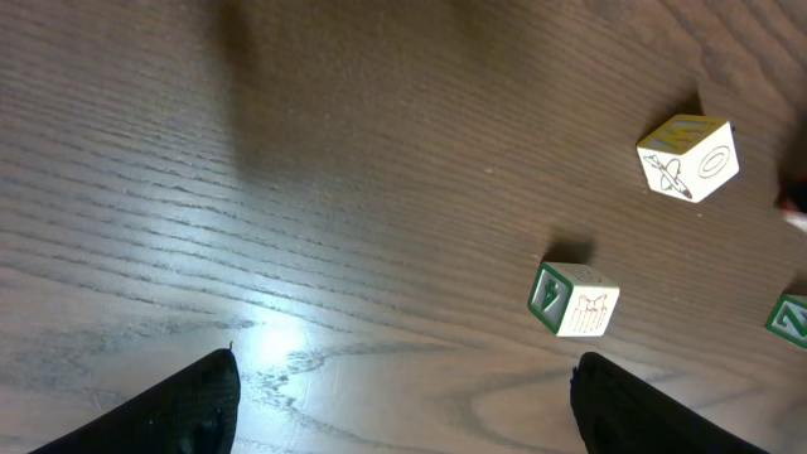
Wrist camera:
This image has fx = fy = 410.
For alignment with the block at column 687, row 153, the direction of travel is right.
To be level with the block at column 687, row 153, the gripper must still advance 11.7 centimetres.
